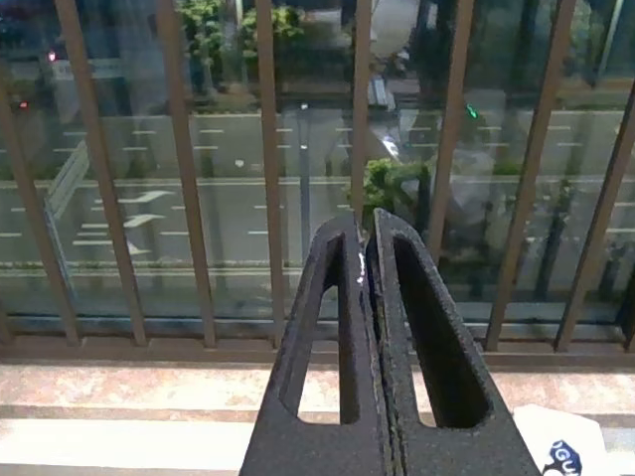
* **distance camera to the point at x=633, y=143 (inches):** 36.9
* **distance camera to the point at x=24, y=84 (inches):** 35.4
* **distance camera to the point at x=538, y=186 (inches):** 39.5
